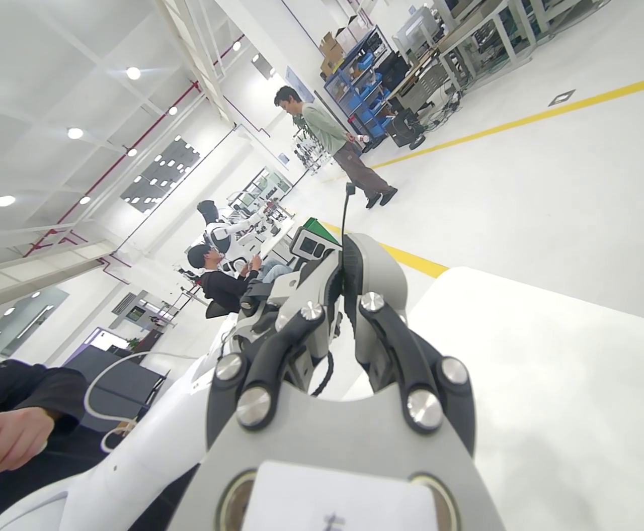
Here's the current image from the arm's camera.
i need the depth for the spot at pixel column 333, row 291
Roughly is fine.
10 cm

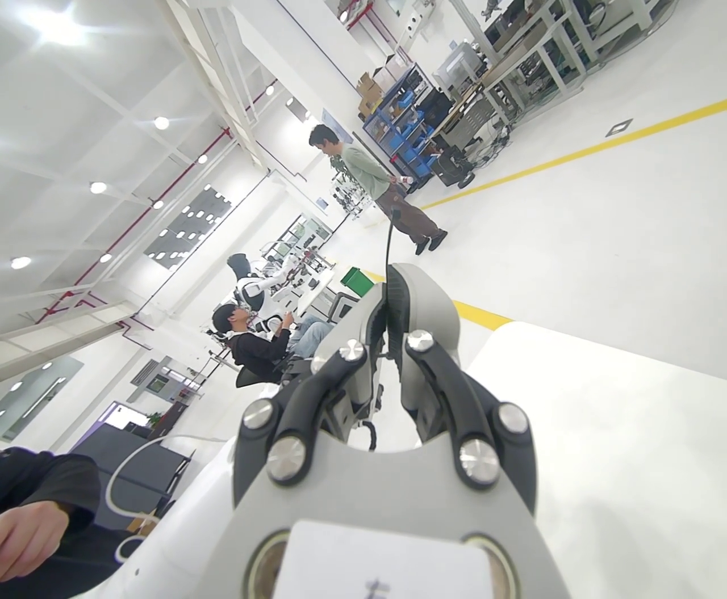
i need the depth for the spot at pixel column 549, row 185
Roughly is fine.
193 cm

